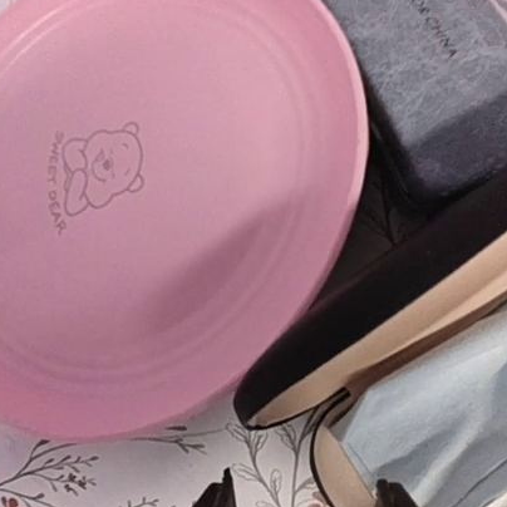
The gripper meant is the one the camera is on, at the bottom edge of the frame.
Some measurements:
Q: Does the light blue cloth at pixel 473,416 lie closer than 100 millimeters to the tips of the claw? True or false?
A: True.
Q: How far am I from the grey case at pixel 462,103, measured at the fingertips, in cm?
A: Something like 13 centimeters.
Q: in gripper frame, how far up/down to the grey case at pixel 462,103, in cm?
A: Move the gripper 9 centimeters up.
